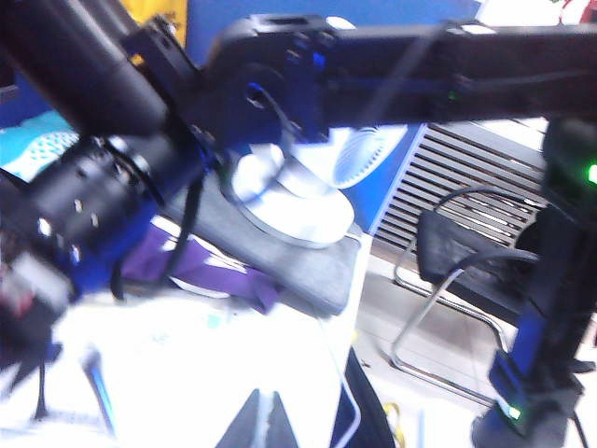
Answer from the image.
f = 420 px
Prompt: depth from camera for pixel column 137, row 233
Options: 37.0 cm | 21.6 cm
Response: 21.6 cm

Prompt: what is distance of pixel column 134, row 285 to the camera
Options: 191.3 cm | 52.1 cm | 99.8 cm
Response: 52.1 cm

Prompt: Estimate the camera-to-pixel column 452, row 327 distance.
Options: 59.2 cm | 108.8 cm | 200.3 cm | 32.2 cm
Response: 200.3 cm

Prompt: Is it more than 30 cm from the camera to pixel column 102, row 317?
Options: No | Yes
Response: Yes

